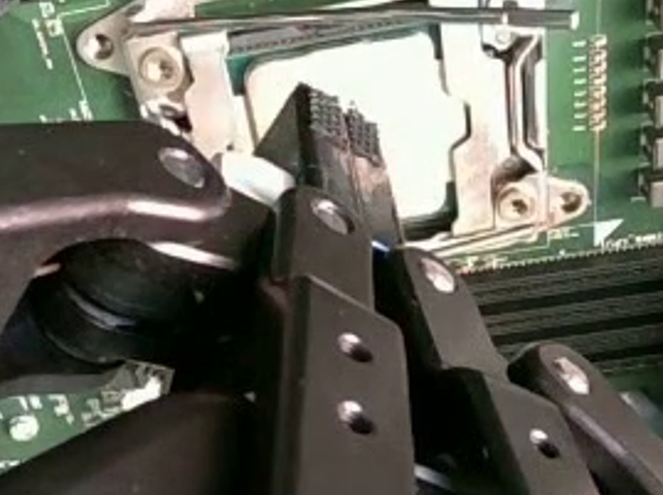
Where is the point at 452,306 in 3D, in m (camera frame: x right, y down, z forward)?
(0.016, 0.008, 0.129)

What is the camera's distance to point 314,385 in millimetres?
89

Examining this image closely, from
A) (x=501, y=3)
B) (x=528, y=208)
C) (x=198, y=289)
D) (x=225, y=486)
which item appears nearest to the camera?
(x=225, y=486)

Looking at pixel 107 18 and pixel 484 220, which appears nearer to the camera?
pixel 107 18

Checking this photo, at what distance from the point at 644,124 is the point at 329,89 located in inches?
2.80

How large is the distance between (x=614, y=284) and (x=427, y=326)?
0.14m

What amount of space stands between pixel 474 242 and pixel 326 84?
0.180ft

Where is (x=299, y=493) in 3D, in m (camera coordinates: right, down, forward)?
(-0.002, 0.019, 0.075)

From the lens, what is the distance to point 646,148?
0.729ft

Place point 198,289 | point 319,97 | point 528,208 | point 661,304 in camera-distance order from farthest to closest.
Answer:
point 661,304 → point 528,208 → point 319,97 → point 198,289

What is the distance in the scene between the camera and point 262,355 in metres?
0.10

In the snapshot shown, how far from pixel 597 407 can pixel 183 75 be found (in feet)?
0.38

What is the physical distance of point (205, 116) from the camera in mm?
206

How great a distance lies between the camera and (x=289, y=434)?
0.08 metres

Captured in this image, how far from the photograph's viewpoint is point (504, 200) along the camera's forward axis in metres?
0.22

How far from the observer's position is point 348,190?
0.15 m

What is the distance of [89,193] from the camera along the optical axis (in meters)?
0.10

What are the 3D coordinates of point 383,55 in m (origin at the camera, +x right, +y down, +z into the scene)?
(0.010, -0.038, 0.201)

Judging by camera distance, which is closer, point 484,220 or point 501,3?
point 501,3

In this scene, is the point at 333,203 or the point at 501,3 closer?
the point at 333,203

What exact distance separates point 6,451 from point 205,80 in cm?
13.2

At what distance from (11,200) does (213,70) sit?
11.0cm

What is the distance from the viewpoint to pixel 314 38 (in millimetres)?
200
